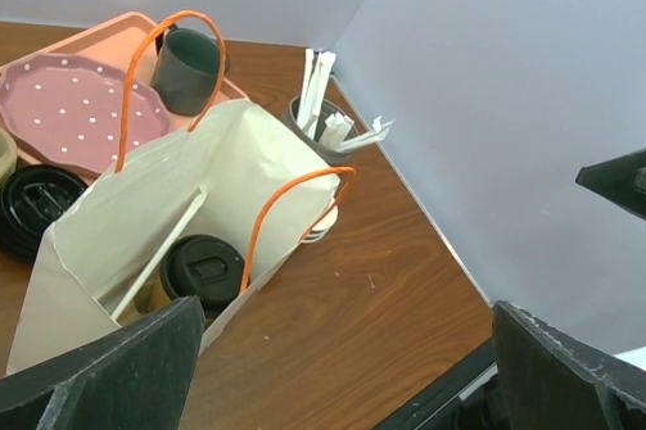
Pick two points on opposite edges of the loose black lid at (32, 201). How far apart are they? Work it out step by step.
Physical size ≈ 9.7 cm
Edges: (0, 248), (58, 166)
Apparent size = sqrt((58 - 0)^2 + (248 - 166)^2) = 100 px
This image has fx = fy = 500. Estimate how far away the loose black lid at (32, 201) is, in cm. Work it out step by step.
Distance from the camera = focal length * physical size / apparent size = 500 * 9.7 / 100 = 48.5 cm
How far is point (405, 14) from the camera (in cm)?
99.8
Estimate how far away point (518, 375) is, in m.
0.123
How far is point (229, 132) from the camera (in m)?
0.455
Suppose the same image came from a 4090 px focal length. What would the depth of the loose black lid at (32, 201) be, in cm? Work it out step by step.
Distance from the camera = focal length * physical size / apparent size = 4090 * 9.7 / 100 = 396.7 cm
